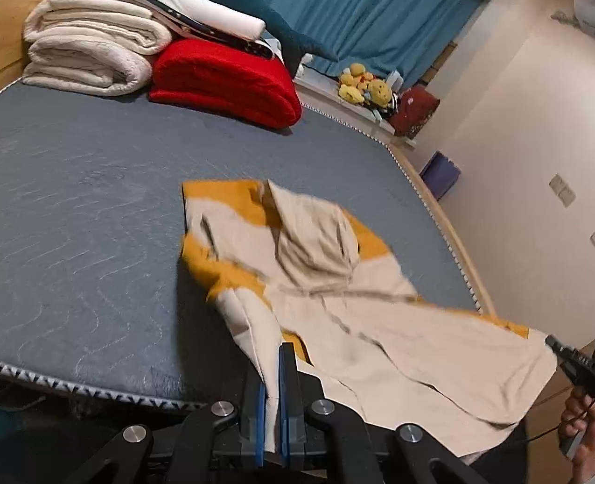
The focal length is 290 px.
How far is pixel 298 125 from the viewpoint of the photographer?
1.246 m

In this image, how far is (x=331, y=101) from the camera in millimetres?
1502

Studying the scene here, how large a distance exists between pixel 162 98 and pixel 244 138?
1.103ft

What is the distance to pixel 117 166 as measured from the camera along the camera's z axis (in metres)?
0.571

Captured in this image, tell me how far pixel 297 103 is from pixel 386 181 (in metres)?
0.565

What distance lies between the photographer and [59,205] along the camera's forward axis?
0.424 metres

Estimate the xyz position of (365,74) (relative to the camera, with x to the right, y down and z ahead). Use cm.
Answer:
(43.7, -104.6, 154.2)

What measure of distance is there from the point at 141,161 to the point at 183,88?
0.401 m

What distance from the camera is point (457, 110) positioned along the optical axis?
1552 millimetres

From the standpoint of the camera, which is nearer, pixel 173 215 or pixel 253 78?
pixel 173 215

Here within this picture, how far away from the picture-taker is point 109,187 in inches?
20.45

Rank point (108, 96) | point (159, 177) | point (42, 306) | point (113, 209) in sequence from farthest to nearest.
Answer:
point (108, 96), point (159, 177), point (113, 209), point (42, 306)

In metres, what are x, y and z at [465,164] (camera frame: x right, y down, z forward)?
(1.069, -0.516, 1.563)

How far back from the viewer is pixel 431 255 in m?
1.063

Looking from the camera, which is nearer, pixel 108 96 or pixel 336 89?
pixel 108 96

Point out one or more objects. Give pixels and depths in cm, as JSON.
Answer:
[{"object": "grey bed", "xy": [56, 218], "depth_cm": 40.6}]

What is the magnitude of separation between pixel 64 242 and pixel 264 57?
0.930 m

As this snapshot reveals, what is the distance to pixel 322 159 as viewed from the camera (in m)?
1.106
